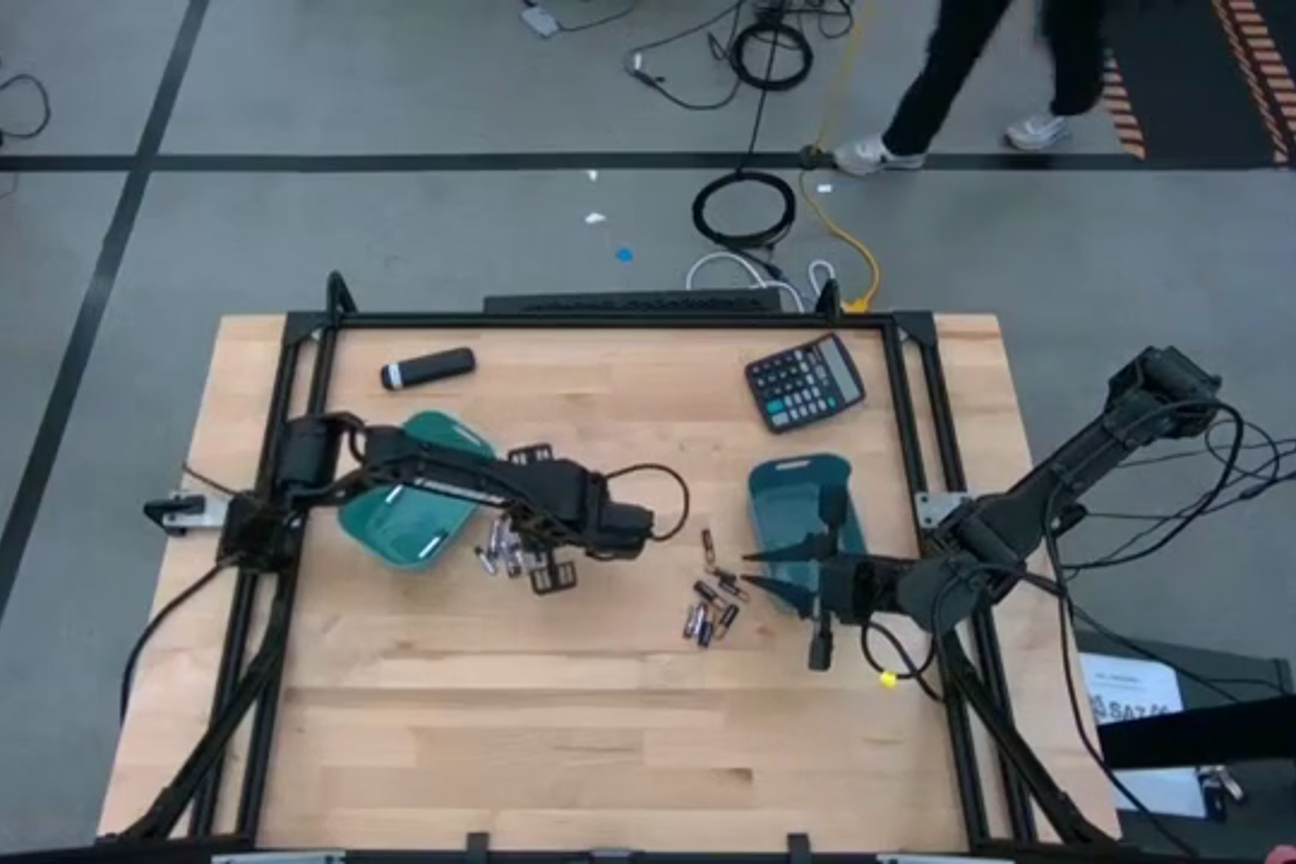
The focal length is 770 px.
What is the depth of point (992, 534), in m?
0.719
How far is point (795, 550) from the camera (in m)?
0.777
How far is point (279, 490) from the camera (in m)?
0.706
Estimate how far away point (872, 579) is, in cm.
73.3
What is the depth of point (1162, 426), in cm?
69.1
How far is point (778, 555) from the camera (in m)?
0.786
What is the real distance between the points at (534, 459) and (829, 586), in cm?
38.6
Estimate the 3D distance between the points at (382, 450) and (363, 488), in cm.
4.6
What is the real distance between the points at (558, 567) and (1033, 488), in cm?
51.7
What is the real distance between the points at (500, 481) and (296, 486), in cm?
18.7
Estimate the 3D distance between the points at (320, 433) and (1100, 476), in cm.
72.7
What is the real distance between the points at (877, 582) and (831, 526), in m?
0.071
